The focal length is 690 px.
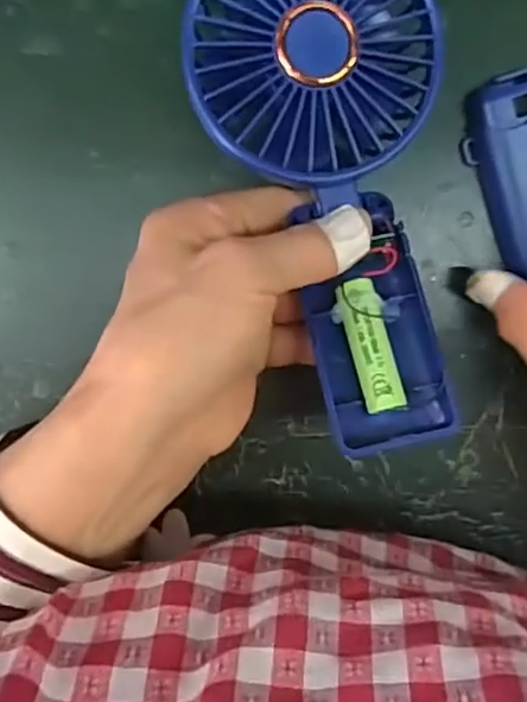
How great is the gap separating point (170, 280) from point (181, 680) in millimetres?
115

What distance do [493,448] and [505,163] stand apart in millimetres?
121

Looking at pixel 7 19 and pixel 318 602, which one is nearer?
pixel 318 602

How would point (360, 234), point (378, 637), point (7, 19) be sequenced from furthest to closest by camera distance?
point (7, 19) > point (360, 234) > point (378, 637)

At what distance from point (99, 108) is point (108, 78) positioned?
0.012m

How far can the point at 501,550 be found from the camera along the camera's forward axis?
30.7cm

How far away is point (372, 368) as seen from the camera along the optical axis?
24.6cm

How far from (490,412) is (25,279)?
8.02 inches

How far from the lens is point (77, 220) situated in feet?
0.915

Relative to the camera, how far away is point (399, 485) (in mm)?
303

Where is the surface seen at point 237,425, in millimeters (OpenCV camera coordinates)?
(-9, 26, 239)

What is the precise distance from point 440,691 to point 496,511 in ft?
0.479

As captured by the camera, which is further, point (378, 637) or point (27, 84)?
point (27, 84)

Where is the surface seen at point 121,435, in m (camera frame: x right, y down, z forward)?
(-0.042, 0.025, 0.207)

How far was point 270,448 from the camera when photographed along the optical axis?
300 mm

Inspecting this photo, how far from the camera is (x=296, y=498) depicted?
0.992ft

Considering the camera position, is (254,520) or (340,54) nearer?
(340,54)

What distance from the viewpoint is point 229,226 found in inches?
9.63

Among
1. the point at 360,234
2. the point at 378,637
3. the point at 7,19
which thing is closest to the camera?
the point at 378,637

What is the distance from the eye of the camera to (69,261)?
28.1 centimetres

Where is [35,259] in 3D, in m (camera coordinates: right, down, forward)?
(-0.092, -0.037, 0.281)

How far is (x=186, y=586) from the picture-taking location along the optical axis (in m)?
0.209

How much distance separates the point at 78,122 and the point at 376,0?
0.122 meters
